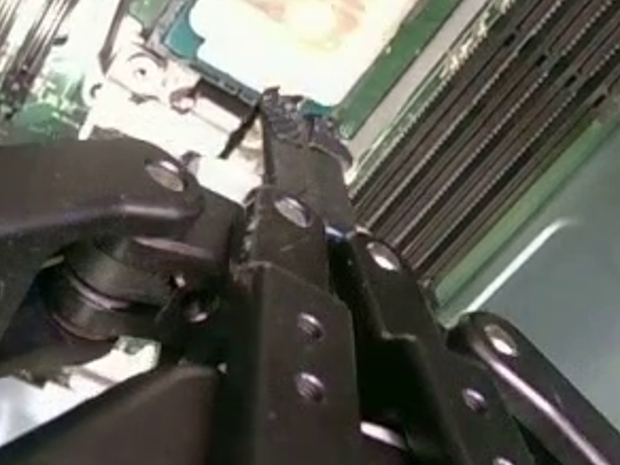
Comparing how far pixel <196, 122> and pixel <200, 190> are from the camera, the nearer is pixel <200, 190>.
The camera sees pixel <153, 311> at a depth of 11 cm.
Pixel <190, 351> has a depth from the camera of 10 cm.
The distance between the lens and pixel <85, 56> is 20 cm.
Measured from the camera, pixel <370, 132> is 22 cm away.
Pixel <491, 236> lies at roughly 24 cm from the camera.
